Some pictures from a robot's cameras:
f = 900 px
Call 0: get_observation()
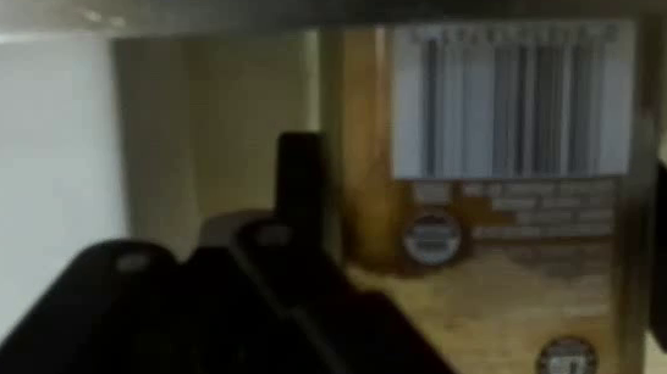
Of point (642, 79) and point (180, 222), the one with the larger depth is point (180, 222).
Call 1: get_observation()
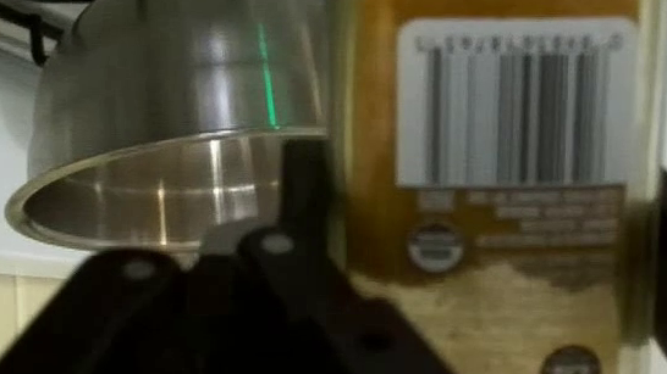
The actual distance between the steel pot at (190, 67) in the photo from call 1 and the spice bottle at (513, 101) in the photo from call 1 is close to 0.173 meters.
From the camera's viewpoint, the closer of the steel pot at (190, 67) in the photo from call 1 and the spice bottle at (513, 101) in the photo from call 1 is the spice bottle.
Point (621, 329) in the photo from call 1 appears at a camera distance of 0.141 meters.
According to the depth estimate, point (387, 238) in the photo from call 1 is 0.138 meters from the camera.
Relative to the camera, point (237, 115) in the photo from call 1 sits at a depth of 0.277 meters.
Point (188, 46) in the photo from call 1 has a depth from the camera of 0.292 meters.
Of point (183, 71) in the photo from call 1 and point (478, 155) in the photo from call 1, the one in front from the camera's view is point (478, 155) in the photo from call 1.
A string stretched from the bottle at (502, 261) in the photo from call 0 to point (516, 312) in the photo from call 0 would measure 0.009 meters.
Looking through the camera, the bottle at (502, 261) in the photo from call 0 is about 0.136 meters away.
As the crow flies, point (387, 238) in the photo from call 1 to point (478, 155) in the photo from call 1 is 0.019 meters.
